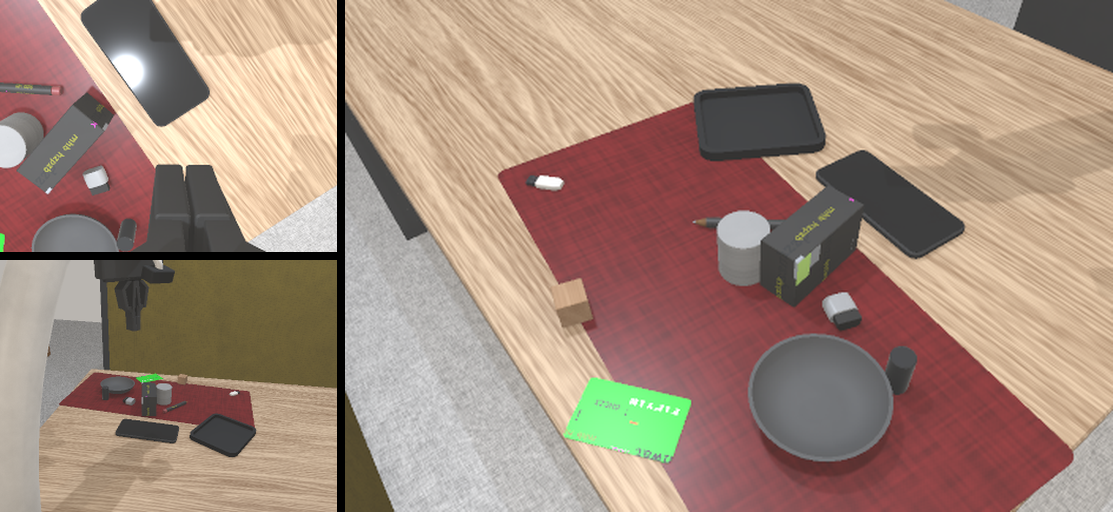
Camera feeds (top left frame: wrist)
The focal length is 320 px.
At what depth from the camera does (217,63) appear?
1.176ft

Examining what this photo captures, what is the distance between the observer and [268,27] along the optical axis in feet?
1.138

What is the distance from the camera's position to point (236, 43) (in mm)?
352

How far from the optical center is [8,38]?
349 millimetres

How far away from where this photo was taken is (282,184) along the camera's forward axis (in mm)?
403
